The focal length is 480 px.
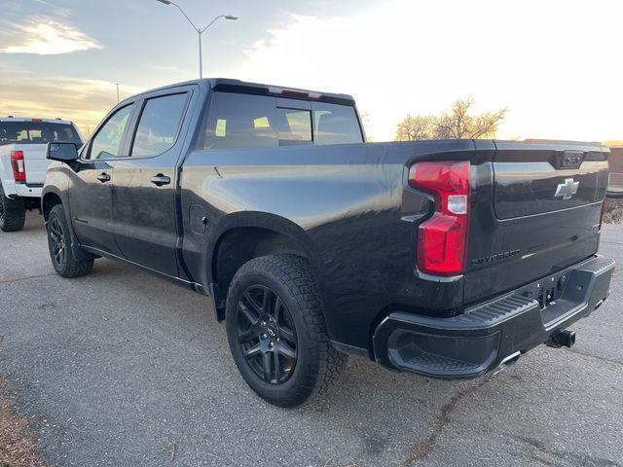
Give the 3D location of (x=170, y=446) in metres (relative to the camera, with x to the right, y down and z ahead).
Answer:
(-0.72, 1.09, 2.44)

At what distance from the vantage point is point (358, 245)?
222 centimetres

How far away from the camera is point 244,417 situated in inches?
106

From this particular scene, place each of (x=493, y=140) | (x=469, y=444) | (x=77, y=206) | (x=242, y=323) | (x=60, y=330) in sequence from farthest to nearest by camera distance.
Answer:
(x=77, y=206) → (x=60, y=330) → (x=242, y=323) → (x=469, y=444) → (x=493, y=140)

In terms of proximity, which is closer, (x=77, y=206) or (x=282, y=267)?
(x=282, y=267)

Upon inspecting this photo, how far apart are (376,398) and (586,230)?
1.61 metres

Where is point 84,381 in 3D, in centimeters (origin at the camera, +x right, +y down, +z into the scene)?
(-146, 95, 306)

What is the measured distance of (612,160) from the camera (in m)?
38.7

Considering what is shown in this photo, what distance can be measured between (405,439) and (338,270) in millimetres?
1000

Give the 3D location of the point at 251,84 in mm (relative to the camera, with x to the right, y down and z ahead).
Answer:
(-453, -1131, 3609)

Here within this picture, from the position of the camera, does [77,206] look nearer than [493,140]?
No

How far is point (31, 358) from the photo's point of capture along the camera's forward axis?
3385 mm

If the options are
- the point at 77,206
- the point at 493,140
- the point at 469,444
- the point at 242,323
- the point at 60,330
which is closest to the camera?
the point at 493,140

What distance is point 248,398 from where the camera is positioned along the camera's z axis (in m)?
2.91

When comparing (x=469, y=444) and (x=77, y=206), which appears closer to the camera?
(x=469, y=444)

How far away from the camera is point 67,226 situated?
5.00 meters

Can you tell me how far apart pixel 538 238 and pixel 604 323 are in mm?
2360

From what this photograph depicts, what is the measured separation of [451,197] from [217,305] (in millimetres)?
1823

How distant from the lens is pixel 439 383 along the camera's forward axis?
122 inches

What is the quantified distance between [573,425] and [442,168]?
1749mm

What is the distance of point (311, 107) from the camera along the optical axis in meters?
4.08

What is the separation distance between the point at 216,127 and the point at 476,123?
30.1 m

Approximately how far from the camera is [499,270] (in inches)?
86.6
